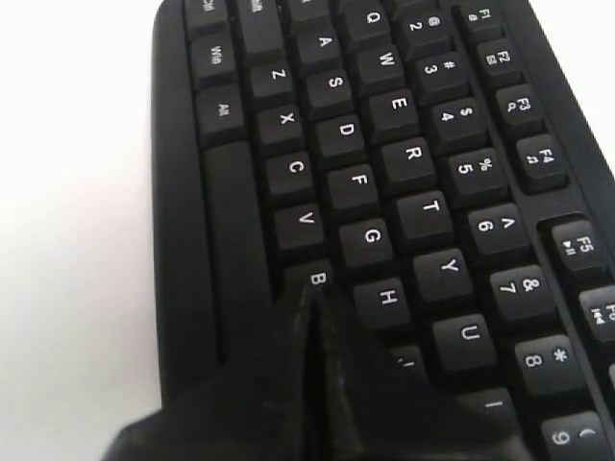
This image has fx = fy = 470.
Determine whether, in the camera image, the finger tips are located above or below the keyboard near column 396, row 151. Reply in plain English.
In the camera image, the finger tips are below the keyboard near column 396, row 151.
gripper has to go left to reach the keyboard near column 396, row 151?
Nope.
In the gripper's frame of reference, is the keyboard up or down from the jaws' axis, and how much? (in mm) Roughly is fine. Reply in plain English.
Approximately 39mm up.
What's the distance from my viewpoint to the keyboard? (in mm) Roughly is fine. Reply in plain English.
It's roughly 151mm from the lens.
